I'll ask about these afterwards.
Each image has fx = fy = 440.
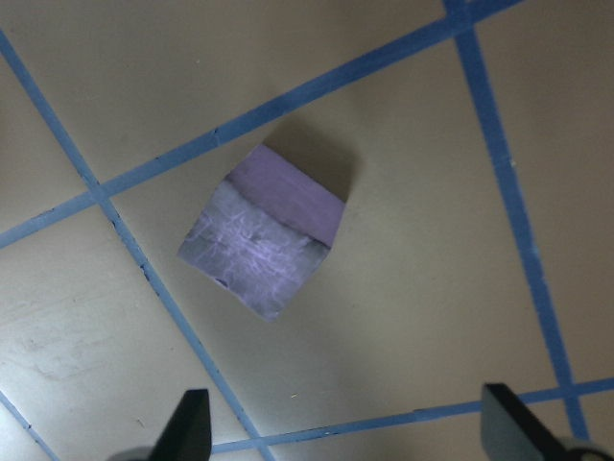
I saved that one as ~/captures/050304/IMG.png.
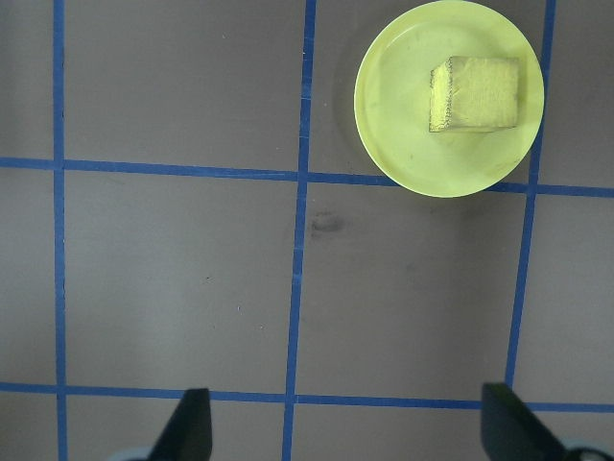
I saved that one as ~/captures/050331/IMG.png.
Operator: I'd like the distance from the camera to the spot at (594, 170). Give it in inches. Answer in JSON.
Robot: {"result_in": 18}
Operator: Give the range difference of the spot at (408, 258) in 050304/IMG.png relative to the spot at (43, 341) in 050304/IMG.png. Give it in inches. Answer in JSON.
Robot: {"result_in": -4}
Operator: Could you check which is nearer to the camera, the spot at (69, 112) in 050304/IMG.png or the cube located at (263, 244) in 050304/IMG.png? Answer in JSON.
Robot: {"result": "cube located at (263, 244) in 050304/IMG.png"}
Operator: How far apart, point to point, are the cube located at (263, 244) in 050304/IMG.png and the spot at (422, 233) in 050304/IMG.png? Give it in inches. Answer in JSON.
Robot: {"result_in": 4}
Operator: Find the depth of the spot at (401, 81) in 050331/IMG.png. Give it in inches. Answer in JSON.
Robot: {"result_in": 17}
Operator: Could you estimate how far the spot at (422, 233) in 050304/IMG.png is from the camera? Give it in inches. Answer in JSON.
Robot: {"result_in": 10}
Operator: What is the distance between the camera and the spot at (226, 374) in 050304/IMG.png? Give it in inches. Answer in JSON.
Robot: {"result_in": 14}
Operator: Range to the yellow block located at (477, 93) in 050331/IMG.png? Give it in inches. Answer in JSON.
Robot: {"result_in": 15}
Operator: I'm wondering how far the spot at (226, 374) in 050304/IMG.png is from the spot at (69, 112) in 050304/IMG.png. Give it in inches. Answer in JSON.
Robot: {"result_in": 8}
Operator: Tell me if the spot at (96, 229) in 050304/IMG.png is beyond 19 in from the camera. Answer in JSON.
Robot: {"result": false}
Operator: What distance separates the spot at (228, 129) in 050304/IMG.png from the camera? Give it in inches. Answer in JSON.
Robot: {"result_in": 10}
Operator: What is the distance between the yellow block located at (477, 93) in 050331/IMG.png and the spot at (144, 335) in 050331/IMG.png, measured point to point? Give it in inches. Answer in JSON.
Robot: {"result_in": 16}
